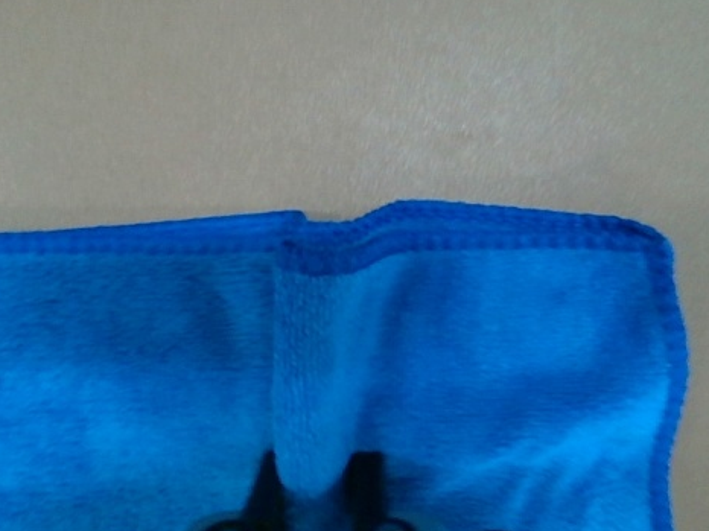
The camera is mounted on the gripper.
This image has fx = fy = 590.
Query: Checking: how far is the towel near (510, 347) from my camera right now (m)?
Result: About 0.145 m.
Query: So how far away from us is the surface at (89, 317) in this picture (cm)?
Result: About 14.5 cm.
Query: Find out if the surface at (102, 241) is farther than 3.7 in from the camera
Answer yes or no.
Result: Yes.
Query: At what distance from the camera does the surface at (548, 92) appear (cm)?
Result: About 14.2 cm.
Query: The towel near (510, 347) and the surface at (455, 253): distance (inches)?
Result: About 1.1 in.
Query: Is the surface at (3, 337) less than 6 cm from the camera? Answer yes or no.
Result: No.
